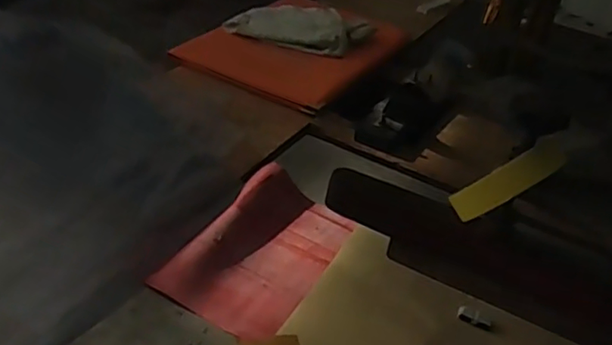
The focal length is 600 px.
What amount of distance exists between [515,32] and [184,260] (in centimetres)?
66.4

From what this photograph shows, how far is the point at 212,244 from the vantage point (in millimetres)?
539

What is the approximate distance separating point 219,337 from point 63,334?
0.381 ft

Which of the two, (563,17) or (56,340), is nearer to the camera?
(56,340)

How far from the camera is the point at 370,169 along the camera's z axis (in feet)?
2.320

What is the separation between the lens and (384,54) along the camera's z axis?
90.9cm

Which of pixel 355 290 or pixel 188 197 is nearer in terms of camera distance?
pixel 355 290

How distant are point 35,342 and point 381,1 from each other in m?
0.968

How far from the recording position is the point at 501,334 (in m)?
0.498

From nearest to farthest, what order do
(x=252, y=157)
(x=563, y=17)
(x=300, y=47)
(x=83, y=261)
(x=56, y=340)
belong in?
1. (x=56, y=340)
2. (x=83, y=261)
3. (x=252, y=157)
4. (x=300, y=47)
5. (x=563, y=17)

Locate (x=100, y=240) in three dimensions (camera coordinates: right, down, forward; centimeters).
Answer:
(-17.5, 5.9, 51.8)

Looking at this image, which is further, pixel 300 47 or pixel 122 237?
pixel 300 47

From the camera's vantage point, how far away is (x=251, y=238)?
56.3cm

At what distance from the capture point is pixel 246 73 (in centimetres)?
82.7

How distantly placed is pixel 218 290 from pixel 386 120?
0.343 metres

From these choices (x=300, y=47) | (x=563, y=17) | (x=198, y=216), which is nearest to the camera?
(x=198, y=216)

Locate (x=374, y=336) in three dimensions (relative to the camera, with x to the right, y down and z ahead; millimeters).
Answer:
(56, 134, 490)

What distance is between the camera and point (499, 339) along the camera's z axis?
0.493 meters

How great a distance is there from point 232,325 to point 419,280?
0.175 metres

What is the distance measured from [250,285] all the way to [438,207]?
178 mm

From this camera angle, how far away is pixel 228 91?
78.1 cm

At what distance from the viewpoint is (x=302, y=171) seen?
2.222 ft

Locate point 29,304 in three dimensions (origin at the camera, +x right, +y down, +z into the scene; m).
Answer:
(-0.210, 0.100, 0.463)
